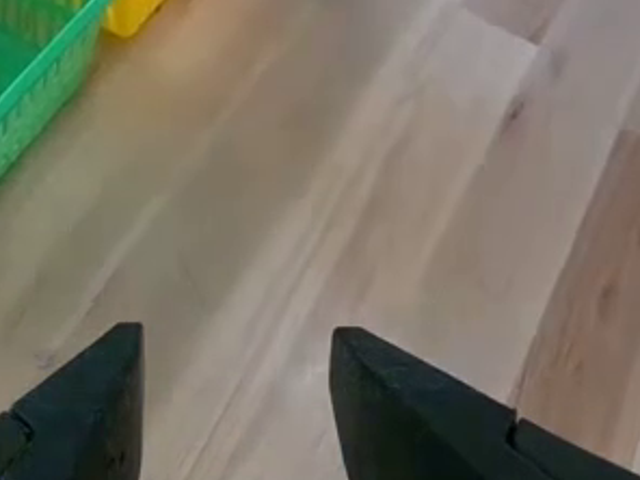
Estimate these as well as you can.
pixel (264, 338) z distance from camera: 24 cm.
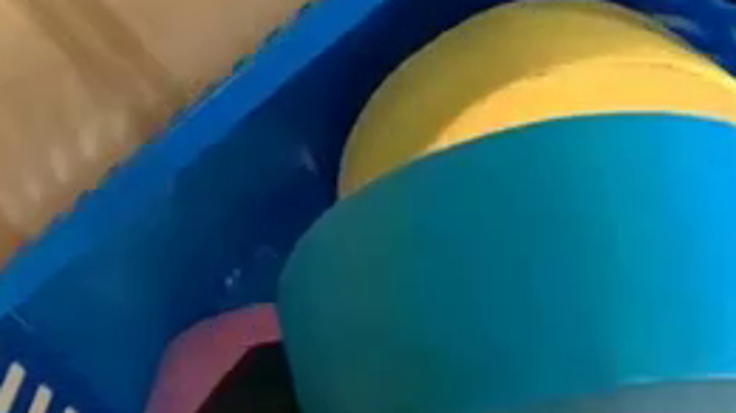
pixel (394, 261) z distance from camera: 9 cm.
